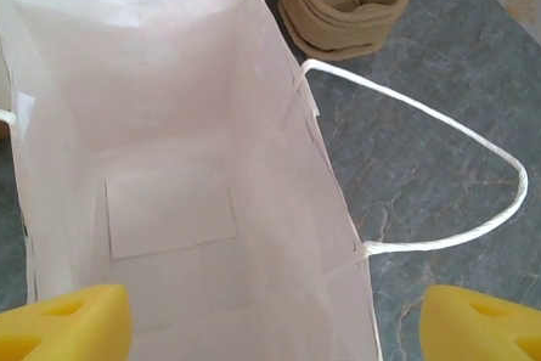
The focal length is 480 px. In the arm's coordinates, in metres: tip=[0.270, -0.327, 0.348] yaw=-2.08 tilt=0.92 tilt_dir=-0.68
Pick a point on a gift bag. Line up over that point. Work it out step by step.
Gift bag: pixel (175, 178)
Going straight down, the gripper lands at: (193, 346)
Offset right in the picture ~ -0.026 m
Offset up in the picture ~ 0.143 m
Picture right, in the arm's axes = (cos(yaw), sin(yaw)) = (cos(-2.08), sin(-2.08)) = (-0.487, -0.873)
Picture up, in the arm's axes = (-sin(yaw), cos(yaw)) = (0.873, -0.487)
Move = offset right * picture right + offset up * picture up = -0.026 * (-0.487, -0.873) + 0.143 * (0.873, -0.487) = (0.138, -0.047) m
Target = tip + move = (0.270, -0.327) + (0.138, -0.047) = (0.408, -0.374) m
Distance to move = sqrt(0.138**2 + (-0.047)**2) = 0.146 m
Lined up already (within 0.02 m)? 0.146 >= 0.02, so no
